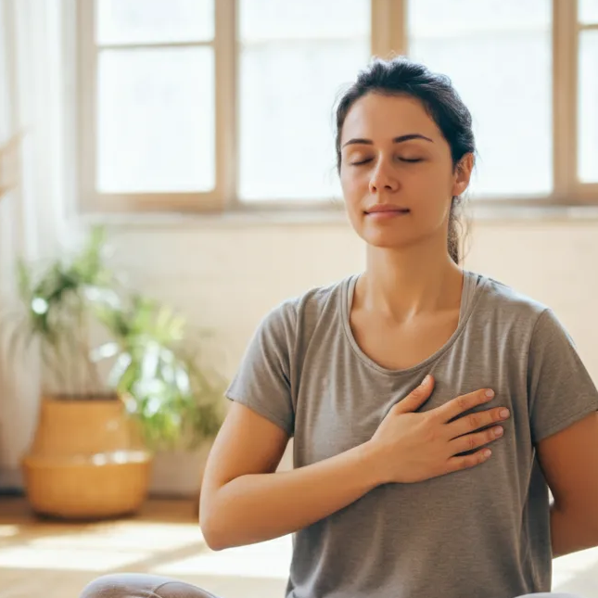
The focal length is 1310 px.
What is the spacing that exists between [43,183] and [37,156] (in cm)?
9

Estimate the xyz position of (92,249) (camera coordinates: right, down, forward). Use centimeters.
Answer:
(-63, -15, 394)

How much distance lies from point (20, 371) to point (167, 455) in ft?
1.78

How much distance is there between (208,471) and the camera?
1631mm

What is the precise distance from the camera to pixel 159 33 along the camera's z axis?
4.31 meters

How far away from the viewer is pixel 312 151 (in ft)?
13.8

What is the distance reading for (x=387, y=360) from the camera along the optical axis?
5.29 feet

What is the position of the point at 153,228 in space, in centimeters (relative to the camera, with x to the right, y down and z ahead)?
(-47, -23, 419)

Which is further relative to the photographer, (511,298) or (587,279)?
(587,279)

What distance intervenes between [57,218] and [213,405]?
2.55 feet

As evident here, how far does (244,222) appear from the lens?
162 inches

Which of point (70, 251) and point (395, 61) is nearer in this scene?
point (395, 61)

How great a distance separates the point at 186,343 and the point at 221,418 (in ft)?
0.90

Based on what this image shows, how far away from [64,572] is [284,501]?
5.41ft

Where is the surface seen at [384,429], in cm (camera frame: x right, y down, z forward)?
(10, 15, 151)

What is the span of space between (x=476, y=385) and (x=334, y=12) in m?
2.81

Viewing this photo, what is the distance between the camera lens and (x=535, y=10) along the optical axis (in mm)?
4035

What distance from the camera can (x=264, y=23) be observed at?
423 cm

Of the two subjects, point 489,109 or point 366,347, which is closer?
point 366,347

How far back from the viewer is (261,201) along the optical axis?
4246 mm

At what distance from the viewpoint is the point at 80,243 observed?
4.23 metres
